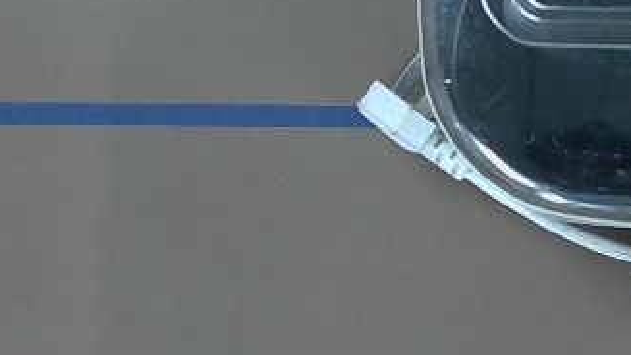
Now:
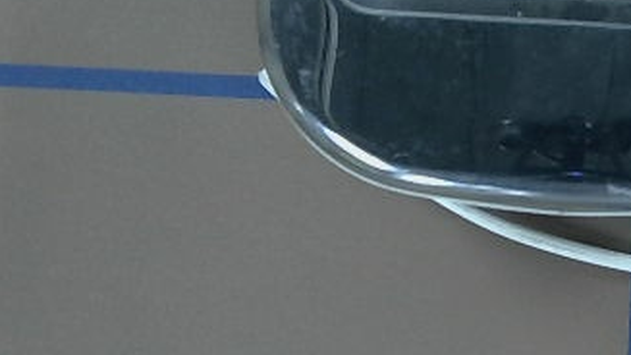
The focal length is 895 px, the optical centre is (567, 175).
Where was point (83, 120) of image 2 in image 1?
[184, 155]
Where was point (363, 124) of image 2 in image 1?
[532, 152]
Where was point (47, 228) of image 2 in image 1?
[152, 262]
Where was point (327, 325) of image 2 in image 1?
[429, 345]
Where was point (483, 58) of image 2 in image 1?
out of view
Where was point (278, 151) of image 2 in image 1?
[375, 178]
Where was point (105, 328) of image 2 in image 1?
out of view
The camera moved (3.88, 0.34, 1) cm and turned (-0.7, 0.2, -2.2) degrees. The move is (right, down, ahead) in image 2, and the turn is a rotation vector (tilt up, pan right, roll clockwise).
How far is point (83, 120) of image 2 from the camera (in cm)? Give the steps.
Same point in image 1: (184, 155)
Lens distortion: small
Without the rotation = (184, 155) rotated by (0.7, -0.2, 2.2) degrees = (181, 129)
Shift in x = 181 - 83 = 98 px
Pixels from centre = 181 - 567 = -386 px
Depth = (focal length * move right - pixels from centre * move ahead) / shift = (895 * 3.88 - (-386) * 1) / 98 = (3472.6 - (-386)) / 98 = 3858.6 / 98 = 39.4 cm
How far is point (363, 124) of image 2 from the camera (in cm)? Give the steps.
Same point in image 1: (532, 152)
Lens distortion: small
Without the rotation = (532, 152) rotated by (0.7, -0.2, 2.2) degrees = (530, 140)
Shift in x = 530 - 363 = 167 px
Pixels from centre = 530 - 567 = -37 px
Depth = (focal length * move right - pixels from centre * move ahead) / shift = (895 * 3.88 - (-37) * 1) / 167 = (3472.6 - (-37)) / 167 = 3509.6 / 167 = 21.0 cm
